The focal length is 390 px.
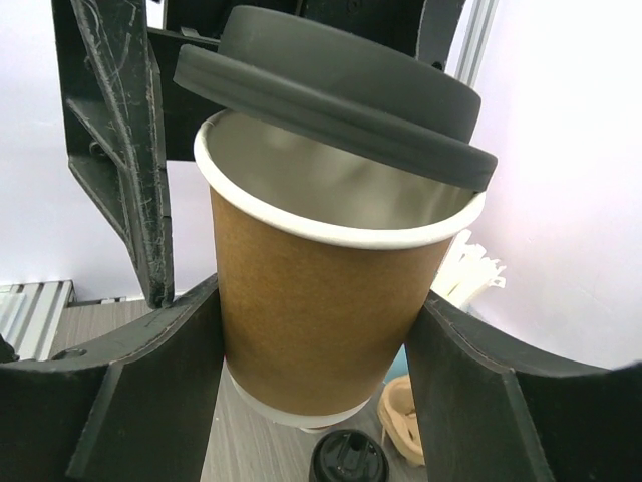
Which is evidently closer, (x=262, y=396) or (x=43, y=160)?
(x=262, y=396)

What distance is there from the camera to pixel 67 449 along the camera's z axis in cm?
5.8

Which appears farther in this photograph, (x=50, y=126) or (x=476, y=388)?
(x=50, y=126)

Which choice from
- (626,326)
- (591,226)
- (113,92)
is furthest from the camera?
(591,226)

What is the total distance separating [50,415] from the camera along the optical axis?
5.4 centimetres

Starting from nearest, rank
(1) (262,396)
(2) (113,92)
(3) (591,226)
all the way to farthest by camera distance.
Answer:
(2) (113,92) < (1) (262,396) < (3) (591,226)

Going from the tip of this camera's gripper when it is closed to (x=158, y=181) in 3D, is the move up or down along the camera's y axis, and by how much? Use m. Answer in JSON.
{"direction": "up", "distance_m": 0.034}

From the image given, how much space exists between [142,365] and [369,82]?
70mm

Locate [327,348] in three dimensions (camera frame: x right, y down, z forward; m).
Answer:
(0.001, 0.028, 0.103)

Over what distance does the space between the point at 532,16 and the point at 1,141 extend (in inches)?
32.60

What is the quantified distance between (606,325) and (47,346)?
2.651ft

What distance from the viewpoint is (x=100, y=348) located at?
7.8 cm

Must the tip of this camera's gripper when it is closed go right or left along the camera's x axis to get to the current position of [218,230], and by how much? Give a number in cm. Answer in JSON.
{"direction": "left", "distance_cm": 2.3}

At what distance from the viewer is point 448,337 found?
0.299ft

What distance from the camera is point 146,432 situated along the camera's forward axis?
0.077 metres

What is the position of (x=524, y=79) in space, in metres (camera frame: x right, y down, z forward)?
(0.333, -0.265, 0.643)

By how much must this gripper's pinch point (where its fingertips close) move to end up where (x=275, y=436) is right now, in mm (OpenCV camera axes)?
(-56, 228, 341)

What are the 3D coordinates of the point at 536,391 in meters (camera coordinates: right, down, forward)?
(0.030, 0.021, 0.055)

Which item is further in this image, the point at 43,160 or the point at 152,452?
the point at 43,160

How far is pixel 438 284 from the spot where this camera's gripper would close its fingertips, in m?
0.420

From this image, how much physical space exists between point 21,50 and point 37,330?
40.0cm

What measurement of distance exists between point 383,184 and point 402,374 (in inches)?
18.94

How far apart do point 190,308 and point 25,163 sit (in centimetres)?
64.7

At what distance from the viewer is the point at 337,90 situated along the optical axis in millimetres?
75

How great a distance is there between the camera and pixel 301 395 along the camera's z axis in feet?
0.393

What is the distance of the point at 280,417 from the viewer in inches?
5.19

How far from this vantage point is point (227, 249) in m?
0.096
